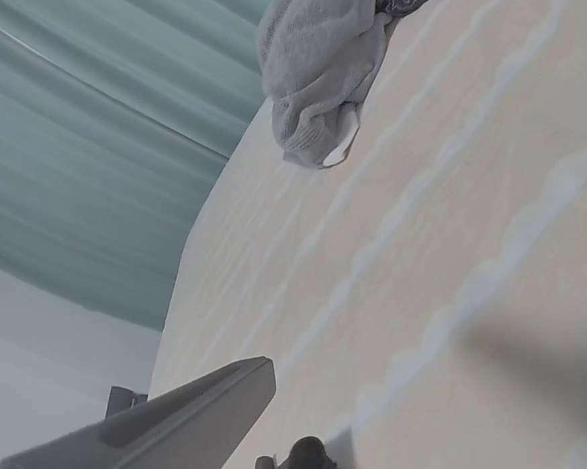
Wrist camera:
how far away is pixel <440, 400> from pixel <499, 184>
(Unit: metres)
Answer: roughly 0.095 metres
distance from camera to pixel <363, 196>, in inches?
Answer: roughly 9.6 inches
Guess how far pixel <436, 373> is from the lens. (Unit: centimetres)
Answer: roughly 13.1 centimetres
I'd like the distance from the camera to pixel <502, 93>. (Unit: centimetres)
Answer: roughly 14.5 centimetres
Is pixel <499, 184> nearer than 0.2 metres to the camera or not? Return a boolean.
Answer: true
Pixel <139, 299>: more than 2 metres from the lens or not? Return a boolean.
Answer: true
